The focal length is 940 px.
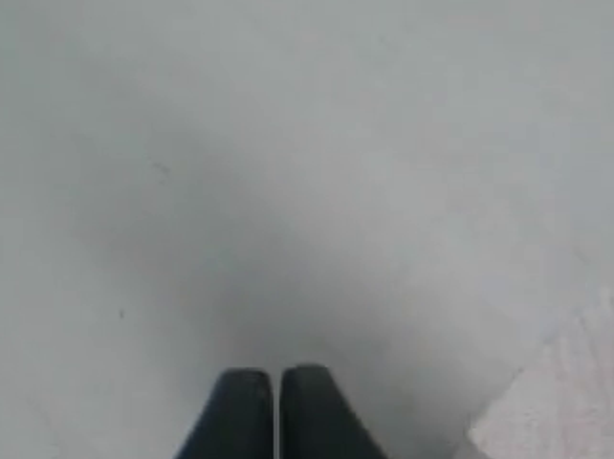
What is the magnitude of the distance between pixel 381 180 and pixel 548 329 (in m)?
0.104

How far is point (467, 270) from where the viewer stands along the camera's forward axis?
433 millimetres

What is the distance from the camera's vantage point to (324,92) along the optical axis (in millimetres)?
489

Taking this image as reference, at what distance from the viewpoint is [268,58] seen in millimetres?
503

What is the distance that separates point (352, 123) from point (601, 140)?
120 millimetres

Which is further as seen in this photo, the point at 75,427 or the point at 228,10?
the point at 228,10

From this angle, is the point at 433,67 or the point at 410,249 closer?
the point at 410,249

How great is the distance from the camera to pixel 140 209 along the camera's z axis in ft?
1.502

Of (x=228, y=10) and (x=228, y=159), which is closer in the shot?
(x=228, y=159)

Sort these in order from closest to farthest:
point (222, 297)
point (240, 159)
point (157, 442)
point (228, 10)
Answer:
point (157, 442) < point (222, 297) < point (240, 159) < point (228, 10)

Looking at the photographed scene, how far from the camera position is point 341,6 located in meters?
0.519

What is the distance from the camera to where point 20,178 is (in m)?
0.470

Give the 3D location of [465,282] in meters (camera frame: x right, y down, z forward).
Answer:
(0.071, 0.023, 0.429)

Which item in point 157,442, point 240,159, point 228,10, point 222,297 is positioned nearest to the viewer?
point 157,442

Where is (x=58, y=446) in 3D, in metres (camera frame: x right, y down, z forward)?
(-0.105, 0.091, 0.400)

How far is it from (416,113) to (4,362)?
23.2 cm

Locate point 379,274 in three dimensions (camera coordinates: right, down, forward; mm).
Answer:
(33, 20, 434)

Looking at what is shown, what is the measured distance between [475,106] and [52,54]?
230mm

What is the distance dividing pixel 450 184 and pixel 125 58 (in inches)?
7.45

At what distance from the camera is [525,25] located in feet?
1.659

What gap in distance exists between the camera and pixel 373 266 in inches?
17.14

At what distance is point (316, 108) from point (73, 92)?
13.1 centimetres

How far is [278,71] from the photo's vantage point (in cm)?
49.7
